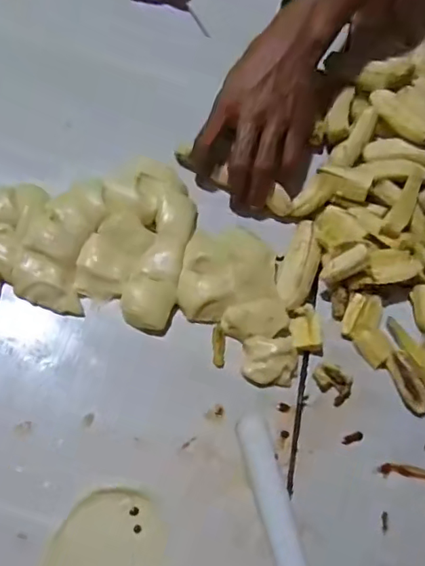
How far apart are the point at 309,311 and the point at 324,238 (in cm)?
6.7

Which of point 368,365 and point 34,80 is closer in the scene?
point 368,365

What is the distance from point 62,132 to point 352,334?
442 mm

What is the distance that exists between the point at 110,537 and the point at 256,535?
11.4cm

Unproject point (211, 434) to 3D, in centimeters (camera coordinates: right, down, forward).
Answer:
(-0.1, 12.6, 42.8)

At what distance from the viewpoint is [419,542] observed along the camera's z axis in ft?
1.37

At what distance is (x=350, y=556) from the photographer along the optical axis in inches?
15.91

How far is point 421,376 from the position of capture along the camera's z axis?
0.47m

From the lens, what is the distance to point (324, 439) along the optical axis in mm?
443

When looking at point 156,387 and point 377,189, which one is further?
point 377,189

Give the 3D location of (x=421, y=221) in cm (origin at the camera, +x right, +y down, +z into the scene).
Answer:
(18.9, -5.3, 51.8)

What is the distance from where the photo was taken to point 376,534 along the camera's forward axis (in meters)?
0.41

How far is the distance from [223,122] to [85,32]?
0.30 metres

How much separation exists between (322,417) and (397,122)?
1.001 ft

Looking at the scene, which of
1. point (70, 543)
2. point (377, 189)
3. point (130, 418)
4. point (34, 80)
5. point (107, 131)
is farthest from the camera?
point (107, 131)

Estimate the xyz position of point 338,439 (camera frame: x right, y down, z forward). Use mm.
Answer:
(103, 132, 444)

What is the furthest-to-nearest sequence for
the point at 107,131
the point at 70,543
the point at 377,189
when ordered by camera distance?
the point at 107,131, the point at 377,189, the point at 70,543

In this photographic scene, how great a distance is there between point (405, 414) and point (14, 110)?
53.1 centimetres

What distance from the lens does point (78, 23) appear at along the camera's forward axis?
66.6cm

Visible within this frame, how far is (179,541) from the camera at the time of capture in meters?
0.39

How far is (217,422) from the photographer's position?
433 mm

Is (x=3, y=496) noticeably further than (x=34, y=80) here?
No

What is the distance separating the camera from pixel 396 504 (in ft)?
1.40
